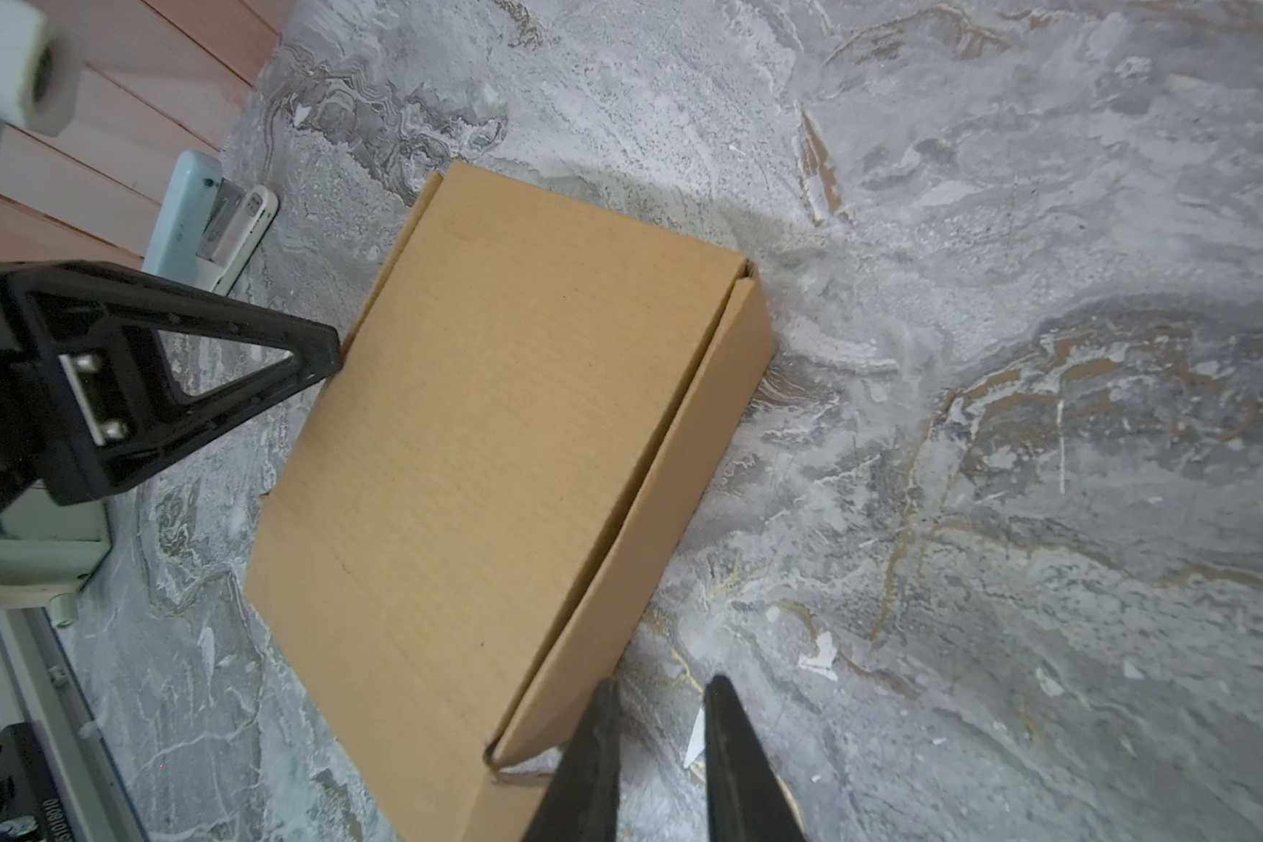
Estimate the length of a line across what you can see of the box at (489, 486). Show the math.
Physical size ≈ 18.3 cm
Edges: (351, 759), (625, 217)
Size in the image = √((625 - 351)² + (759 - 217)²) = 607 px
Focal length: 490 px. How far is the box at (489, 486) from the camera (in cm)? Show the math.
Distance from the camera = focal length · physical size / size in the image = 490 · 18.3 / 607 = 14.8 cm
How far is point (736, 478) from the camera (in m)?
0.183
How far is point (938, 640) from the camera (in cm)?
14.8
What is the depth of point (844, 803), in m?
0.148
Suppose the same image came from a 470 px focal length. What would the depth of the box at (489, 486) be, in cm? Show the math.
Distance from the camera = focal length · physical size / size in the image = 470 · 18.3 / 607 = 14.2 cm
